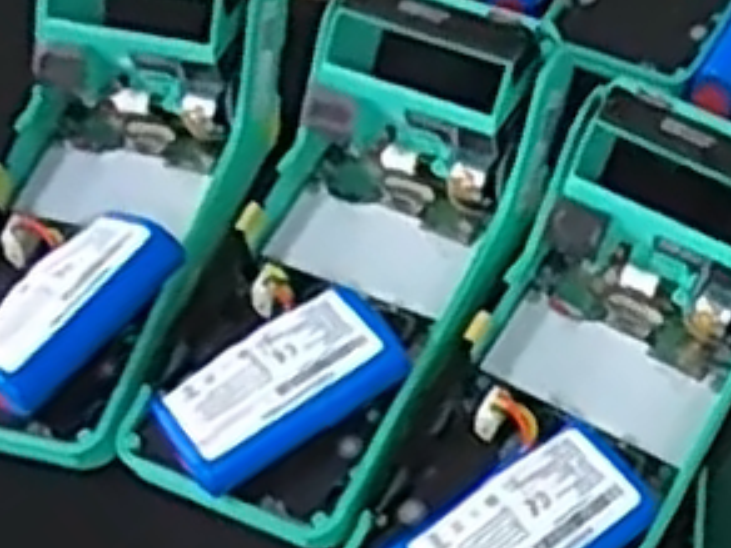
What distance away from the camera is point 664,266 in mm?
443

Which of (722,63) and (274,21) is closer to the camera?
(274,21)

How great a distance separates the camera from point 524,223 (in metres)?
0.457

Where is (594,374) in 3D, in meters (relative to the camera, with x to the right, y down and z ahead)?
(0.069, 0.031, 0.451)

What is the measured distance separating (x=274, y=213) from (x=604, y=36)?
0.220 m

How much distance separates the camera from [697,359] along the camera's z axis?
45.3 centimetres

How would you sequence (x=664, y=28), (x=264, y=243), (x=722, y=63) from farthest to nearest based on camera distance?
(x=664, y=28), (x=722, y=63), (x=264, y=243)

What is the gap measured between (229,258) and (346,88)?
6.5 cm

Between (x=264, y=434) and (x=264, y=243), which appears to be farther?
(x=264, y=243)

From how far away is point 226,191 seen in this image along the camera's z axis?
0.486 m

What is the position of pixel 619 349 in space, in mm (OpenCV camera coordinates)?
(78, 23, 454)

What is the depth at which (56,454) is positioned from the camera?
17.44 inches

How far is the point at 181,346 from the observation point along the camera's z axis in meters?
0.459

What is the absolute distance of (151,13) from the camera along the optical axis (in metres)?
0.504

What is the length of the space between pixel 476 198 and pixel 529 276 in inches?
1.18

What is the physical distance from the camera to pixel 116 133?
51.5 cm

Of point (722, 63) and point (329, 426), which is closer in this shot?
point (329, 426)

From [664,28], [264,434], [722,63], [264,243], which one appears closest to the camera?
[264,434]

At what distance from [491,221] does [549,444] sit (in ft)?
0.283

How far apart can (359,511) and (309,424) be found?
2.8cm

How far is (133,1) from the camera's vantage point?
1.656ft

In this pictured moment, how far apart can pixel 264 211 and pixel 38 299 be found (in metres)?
0.075

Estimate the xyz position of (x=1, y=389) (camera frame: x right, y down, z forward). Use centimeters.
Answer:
(-10.2, 3.2, 43.4)
